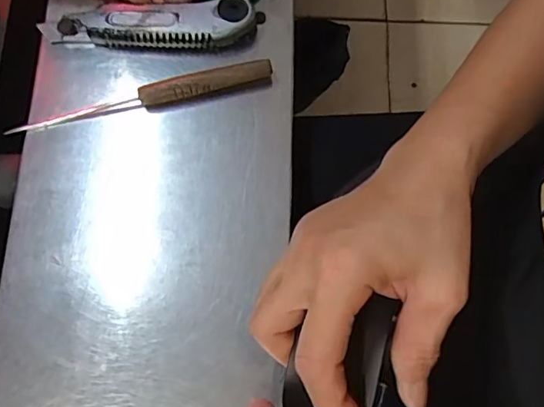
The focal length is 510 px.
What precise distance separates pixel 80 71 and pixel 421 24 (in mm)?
1176

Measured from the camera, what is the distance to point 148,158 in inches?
15.19

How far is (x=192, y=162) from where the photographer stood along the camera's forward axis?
38.3 cm

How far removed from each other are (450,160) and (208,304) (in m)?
0.195

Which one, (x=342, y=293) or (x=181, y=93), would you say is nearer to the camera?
(x=342, y=293)

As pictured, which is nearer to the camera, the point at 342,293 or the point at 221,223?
the point at 342,293

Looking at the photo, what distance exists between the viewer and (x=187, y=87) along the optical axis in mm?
386

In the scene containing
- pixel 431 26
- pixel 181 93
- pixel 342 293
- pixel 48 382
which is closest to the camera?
pixel 342 293

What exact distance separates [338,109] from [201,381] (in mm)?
1085

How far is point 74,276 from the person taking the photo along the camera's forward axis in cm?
36.3

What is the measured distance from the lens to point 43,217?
37.6 cm

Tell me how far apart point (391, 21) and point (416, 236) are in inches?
50.67

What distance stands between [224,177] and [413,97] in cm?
105.0

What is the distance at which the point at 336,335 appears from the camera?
214 mm

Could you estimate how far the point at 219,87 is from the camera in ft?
1.281

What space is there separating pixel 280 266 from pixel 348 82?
1166mm

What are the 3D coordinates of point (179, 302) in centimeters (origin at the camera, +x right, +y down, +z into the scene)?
(-6.3, 6.8, 35.7)

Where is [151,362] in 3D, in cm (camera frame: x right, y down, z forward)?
(-7.9, 10.6, 34.4)

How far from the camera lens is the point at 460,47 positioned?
1417 mm

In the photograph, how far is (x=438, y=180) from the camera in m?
0.237

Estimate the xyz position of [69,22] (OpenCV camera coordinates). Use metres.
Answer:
(-0.155, -0.140, 0.407)

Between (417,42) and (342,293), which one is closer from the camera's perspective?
(342,293)

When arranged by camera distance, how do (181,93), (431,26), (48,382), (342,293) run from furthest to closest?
1. (431,26)
2. (181,93)
3. (48,382)
4. (342,293)
